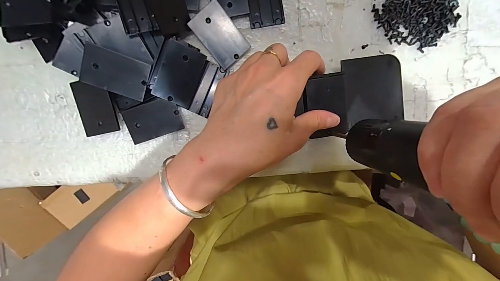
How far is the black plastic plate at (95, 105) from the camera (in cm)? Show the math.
Edge pixels: (78, 81), (96, 135)
Physical size ≈ 5.7 cm
Size in the image = sqrt((96 - 78)^2 + (135 - 81)^2) = 57 px
Focal length ≈ 210 px
Distance = focal length * physical size / size in the image = 210 * 5.7 / 57 = 21.0 cm
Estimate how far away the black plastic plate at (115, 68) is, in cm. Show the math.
Edge pixels: (82, 61), (146, 83)
Physical size ≈ 6.4 cm
Size in the image = sqrt((146 - 82)^2 + (83 - 61)^2) = 68 px
Distance = focal length * physical size / size in the image = 210 * 6.4 / 68 = 19.8 cm
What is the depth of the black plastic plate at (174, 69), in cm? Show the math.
Edge pixels: (189, 44), (165, 99)
Physical size ≈ 5.9 cm
Size in the image = sqrt((189 - 165)^2 + (99 - 44)^2) = 60 px
Distance = focal length * physical size / size in the image = 210 * 5.9 / 60 = 20.6 cm
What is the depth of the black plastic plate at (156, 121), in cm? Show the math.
Edge pixels: (127, 128), (179, 109)
Physical size ≈ 5.7 cm
Size in the image = sqrt((179 - 127)^2 + (128 - 109)^2) = 55 px
Distance = focal length * physical size / size in the image = 210 * 5.7 / 55 = 21.8 cm
